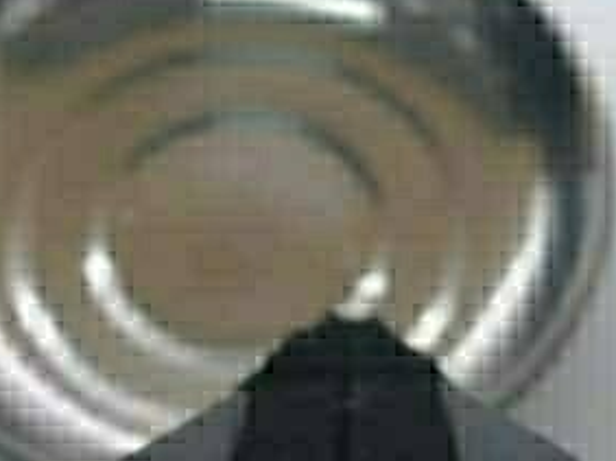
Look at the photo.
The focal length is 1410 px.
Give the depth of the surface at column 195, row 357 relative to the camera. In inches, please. Close to 22.2 in.
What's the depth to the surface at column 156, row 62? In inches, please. Approximately 24.6 in.
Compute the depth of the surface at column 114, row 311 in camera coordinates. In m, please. Close to 0.574 m.
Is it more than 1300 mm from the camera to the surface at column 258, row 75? No.
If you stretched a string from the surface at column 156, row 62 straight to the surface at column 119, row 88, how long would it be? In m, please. My estimate is 0.020 m.
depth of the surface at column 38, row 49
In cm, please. Maybe 61.6 cm.
